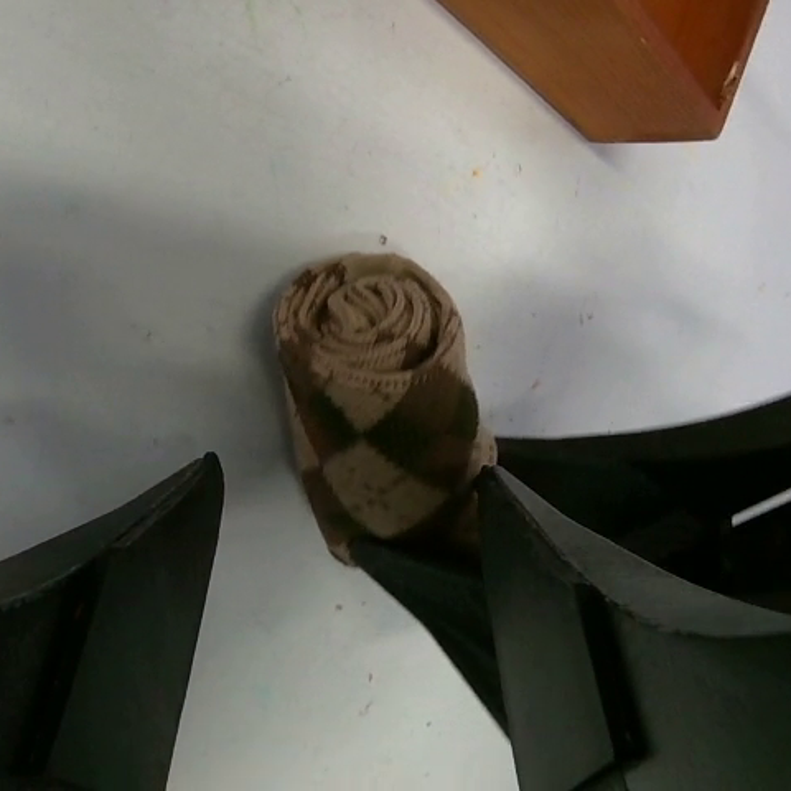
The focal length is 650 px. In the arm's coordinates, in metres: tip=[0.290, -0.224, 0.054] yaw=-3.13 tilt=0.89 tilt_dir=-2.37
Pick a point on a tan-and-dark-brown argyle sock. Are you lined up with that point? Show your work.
Tan-and-dark-brown argyle sock: at (394, 445)
Where the gripper would land if it went straight down: (329, 465)
Error right in the image: about 0.008 m
Error up in the image: about 0.008 m
Image right, in the arm's axes = (cos(yaw), sin(yaw)) = (cos(-3.13), sin(-3.13)) = (-1.000, -0.012)
Image up, in the arm's axes = (-sin(yaw), cos(yaw)) = (0.012, -1.000)
Move = error right * image right + error up * image up = 0.008 * (-1.000, -0.012) + 0.008 * (0.012, -1.000) = (-0.008, -0.008) m
Target = tip + move = (0.290, -0.224) + (-0.008, -0.008) = (0.282, -0.232) m
Distance to move = sqrt((-0.008)^2 + (-0.008)^2) = 0.011 m
Lined up (within 0.02 m)? 0.011 < 0.02, so yes
